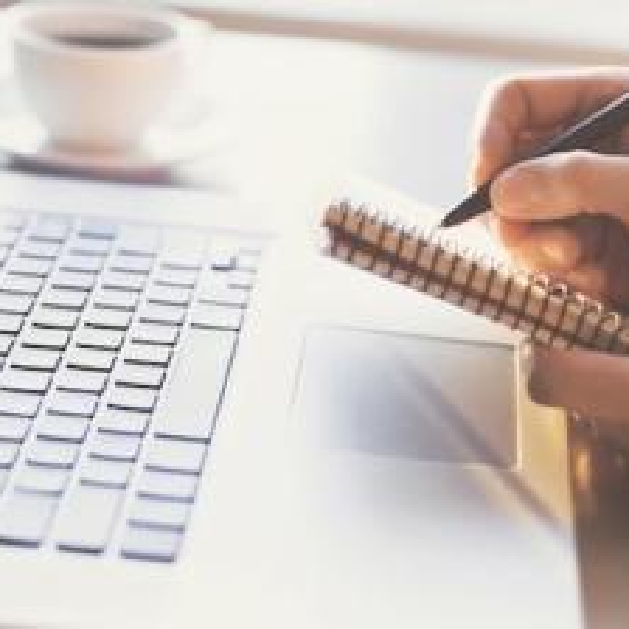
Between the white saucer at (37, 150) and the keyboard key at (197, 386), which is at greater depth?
white saucer
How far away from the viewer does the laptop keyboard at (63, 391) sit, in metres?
0.976
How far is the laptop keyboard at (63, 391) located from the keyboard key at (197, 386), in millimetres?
63
